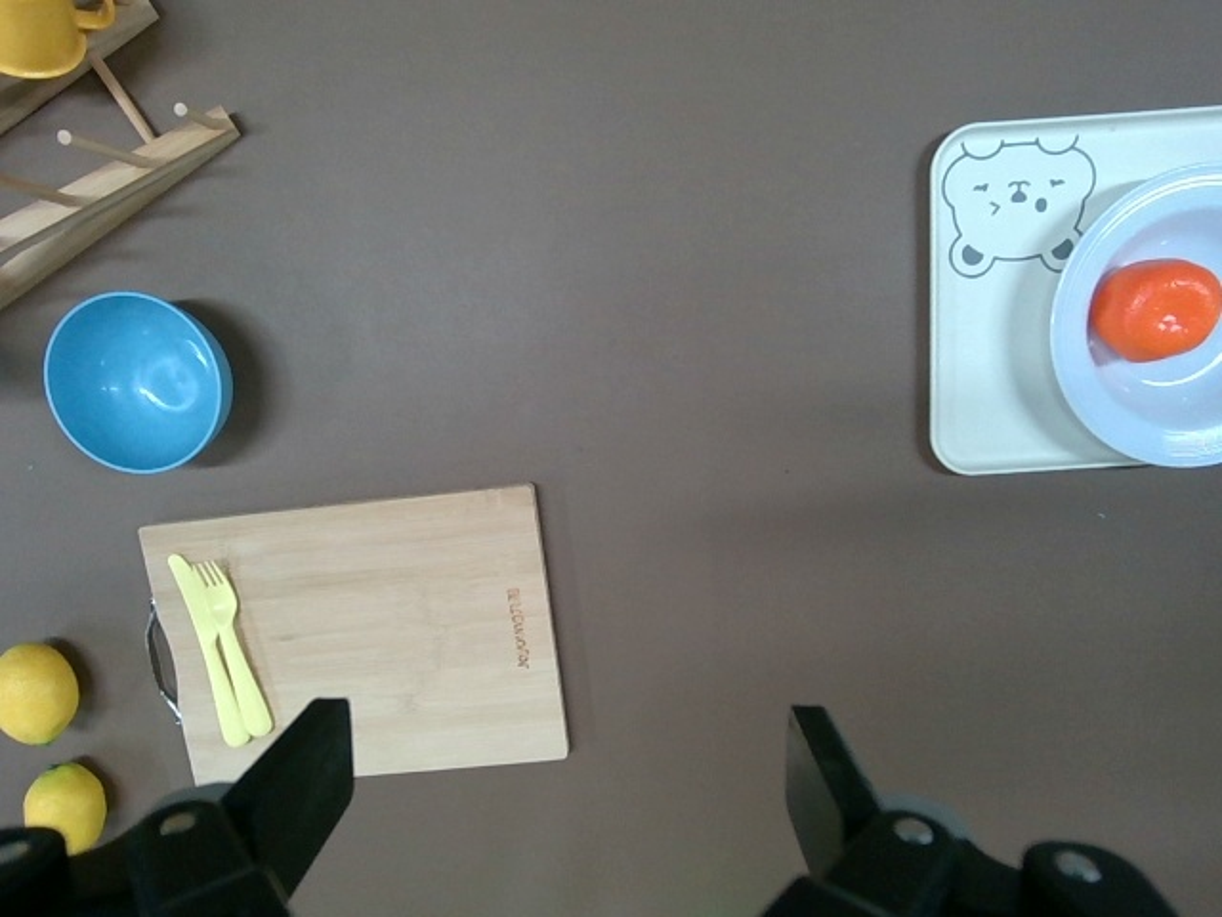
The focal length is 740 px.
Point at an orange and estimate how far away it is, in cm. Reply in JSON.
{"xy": [1156, 310], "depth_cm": 52.2}
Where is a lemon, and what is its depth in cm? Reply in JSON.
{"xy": [41, 696], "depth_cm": 59.9}
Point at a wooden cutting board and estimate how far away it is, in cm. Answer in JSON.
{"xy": [405, 610], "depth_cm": 61.1}
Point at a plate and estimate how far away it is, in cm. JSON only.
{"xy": [1156, 409], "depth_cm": 58.7}
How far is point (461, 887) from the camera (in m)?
0.667
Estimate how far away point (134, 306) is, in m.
0.552
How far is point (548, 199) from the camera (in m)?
0.573
